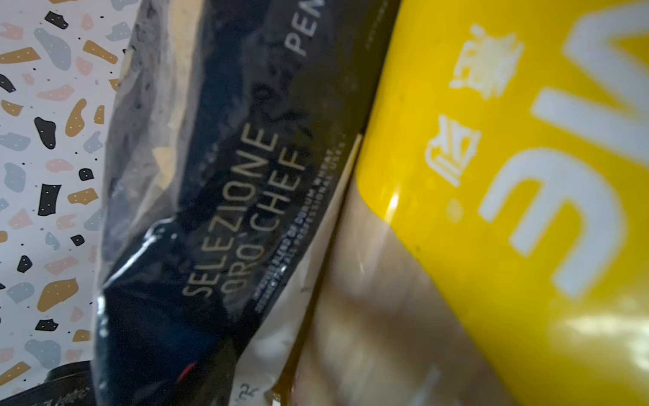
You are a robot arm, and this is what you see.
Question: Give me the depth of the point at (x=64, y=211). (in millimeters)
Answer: 545 mm.

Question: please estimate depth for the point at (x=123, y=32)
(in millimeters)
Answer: 550 mm.

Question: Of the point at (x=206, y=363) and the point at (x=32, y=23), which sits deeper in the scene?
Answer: The point at (x=32, y=23).

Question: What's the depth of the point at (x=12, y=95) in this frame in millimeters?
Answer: 488 mm.

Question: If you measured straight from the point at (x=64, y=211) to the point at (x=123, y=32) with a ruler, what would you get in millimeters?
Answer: 325 mm.

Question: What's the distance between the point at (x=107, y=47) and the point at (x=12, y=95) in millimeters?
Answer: 157 mm.

